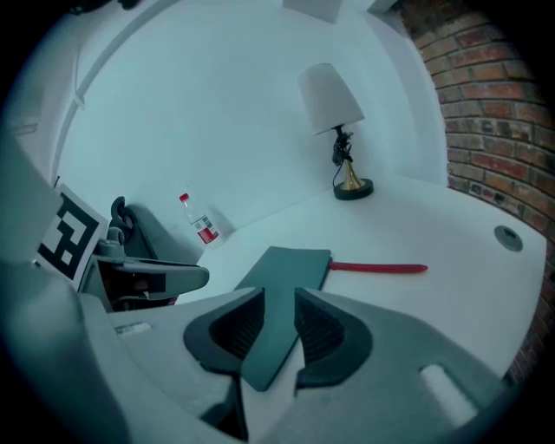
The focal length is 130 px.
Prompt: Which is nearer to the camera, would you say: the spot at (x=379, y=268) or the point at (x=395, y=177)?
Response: the spot at (x=379, y=268)

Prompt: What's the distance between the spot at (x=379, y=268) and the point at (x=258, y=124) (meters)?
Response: 0.523 m

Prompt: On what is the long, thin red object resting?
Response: The long, thin red object is resting on the white table.

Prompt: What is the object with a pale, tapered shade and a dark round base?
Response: It is a table lamp.

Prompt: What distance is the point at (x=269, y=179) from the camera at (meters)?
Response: 0.481 m

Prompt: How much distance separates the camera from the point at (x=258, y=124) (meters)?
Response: 0.398 m

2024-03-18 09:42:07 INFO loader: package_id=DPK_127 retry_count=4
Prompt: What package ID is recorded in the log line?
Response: DPK_127

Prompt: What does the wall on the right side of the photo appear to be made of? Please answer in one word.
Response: Brick

